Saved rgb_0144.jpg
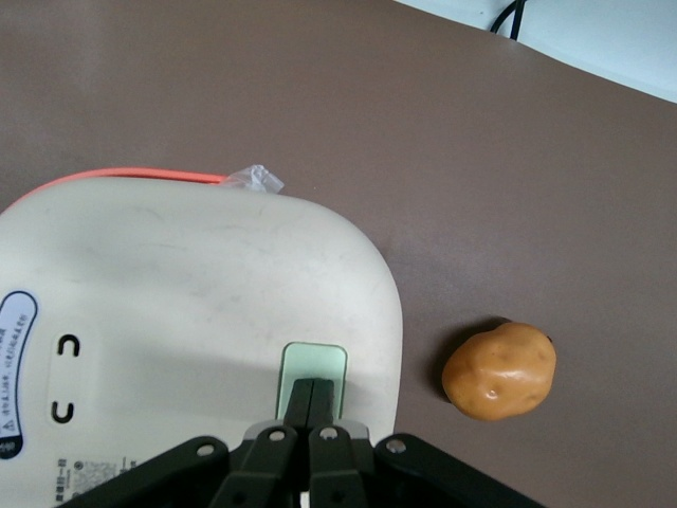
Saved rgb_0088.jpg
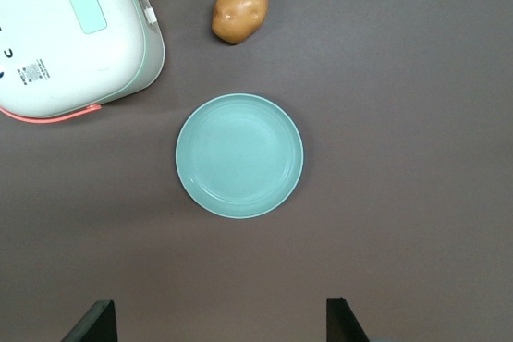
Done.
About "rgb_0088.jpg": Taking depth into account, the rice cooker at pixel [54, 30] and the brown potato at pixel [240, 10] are 23.1 centimeters apart.
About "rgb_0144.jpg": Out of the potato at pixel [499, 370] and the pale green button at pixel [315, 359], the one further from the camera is the potato.
